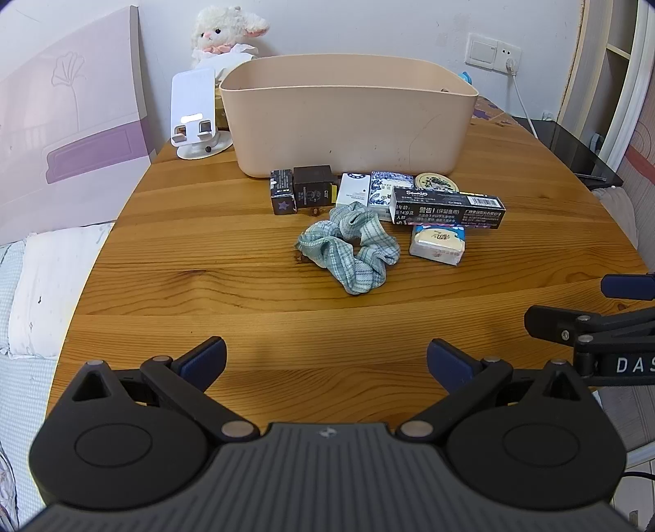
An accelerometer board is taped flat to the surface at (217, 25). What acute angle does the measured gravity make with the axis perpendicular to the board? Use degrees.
74 degrees.
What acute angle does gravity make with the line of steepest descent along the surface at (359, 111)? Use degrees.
7 degrees.
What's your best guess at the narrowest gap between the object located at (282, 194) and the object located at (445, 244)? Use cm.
12.0 centimeters.
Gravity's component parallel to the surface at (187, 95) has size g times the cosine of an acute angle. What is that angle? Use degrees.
37 degrees.
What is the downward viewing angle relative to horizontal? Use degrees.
49 degrees.
